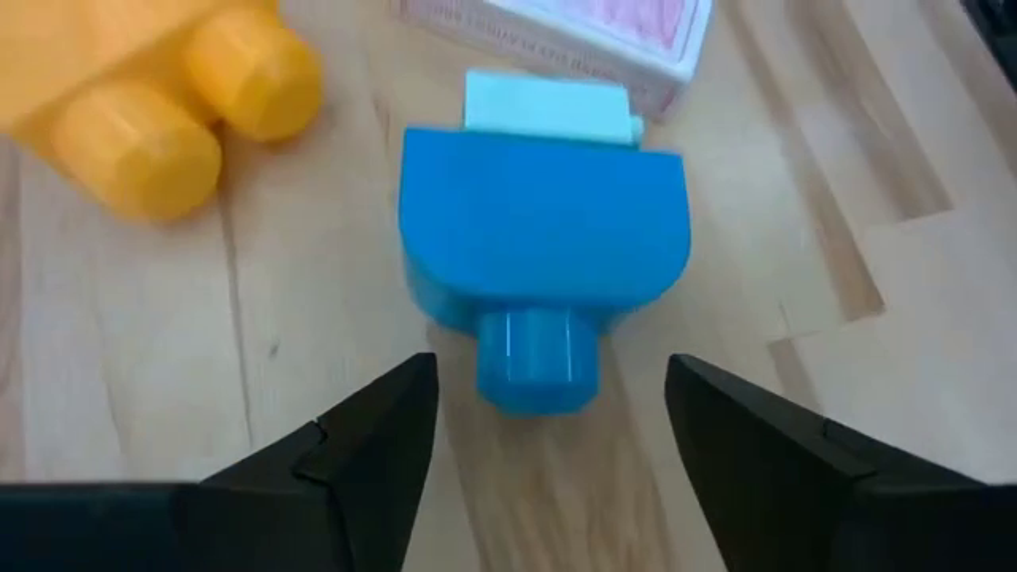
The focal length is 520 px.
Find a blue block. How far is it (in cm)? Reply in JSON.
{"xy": [541, 239], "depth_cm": 10.6}
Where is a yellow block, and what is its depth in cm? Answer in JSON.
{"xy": [151, 96], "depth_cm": 10.8}
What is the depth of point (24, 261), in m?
0.12
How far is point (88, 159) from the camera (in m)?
0.10
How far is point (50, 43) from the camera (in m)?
0.10
